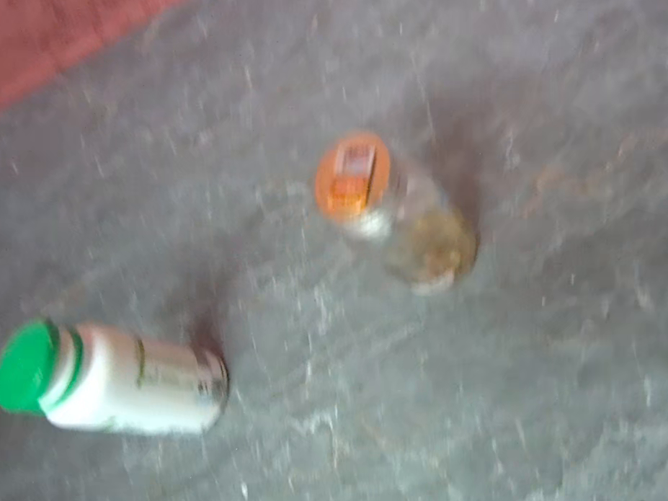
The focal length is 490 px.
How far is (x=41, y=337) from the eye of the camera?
0.876 feet

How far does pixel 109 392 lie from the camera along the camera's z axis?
10.83 inches

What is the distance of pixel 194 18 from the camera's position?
49.6 centimetres

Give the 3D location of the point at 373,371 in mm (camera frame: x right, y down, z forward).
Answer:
(25, 66, 281)

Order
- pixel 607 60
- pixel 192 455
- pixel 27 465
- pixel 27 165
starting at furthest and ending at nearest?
pixel 27 165 > pixel 27 465 > pixel 192 455 > pixel 607 60

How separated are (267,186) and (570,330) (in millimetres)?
237

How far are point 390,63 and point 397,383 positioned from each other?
0.677 ft

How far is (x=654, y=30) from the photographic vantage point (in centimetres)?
24.3

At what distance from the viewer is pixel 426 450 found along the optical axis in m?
0.249

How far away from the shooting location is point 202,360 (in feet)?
1.079

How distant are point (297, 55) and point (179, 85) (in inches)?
5.04

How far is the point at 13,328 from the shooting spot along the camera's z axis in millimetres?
498

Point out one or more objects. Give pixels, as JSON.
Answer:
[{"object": "clear bottle", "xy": [401, 209]}]

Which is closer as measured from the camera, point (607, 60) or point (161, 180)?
point (607, 60)

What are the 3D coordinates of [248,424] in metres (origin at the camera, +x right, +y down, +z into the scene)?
(-0.049, 0.102, 0.321)

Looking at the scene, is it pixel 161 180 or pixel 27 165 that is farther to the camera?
pixel 27 165

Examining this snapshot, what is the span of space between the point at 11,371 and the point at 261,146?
0.664 feet

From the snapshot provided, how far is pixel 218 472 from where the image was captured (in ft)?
1.057
